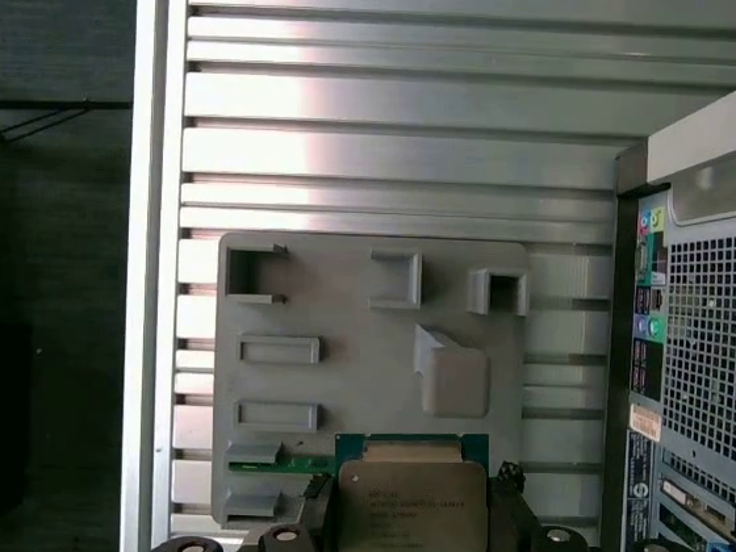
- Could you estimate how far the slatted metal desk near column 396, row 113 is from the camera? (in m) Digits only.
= 0.372
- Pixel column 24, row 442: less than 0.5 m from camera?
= no
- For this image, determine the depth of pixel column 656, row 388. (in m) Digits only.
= 0.318
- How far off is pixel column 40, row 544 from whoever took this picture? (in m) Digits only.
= 1.199
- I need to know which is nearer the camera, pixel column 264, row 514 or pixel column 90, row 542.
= pixel column 264, row 514
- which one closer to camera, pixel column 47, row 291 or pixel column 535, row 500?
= pixel column 535, row 500
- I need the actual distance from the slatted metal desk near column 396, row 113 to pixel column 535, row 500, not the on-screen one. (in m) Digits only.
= 0.295
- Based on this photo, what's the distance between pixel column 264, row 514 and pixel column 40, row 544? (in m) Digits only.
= 1.200
